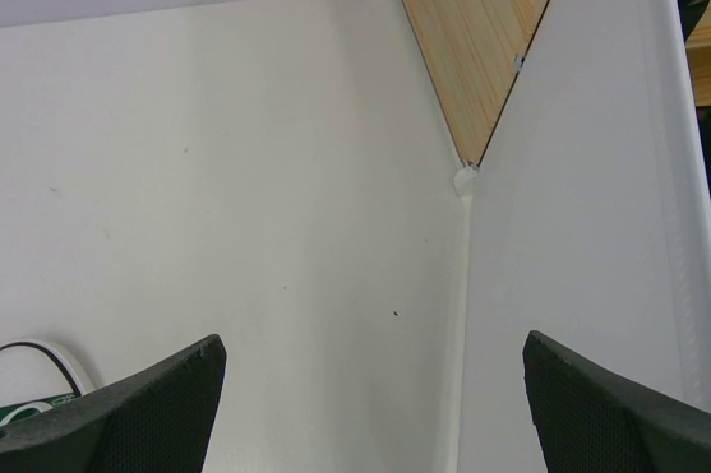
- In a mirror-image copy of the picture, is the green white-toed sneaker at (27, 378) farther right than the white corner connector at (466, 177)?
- yes
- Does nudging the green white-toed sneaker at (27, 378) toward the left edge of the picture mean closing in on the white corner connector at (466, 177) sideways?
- no
